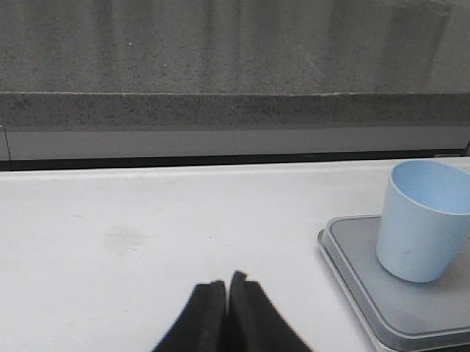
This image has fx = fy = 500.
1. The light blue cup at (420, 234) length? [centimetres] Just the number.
10.0
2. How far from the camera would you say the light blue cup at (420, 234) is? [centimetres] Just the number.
38.1
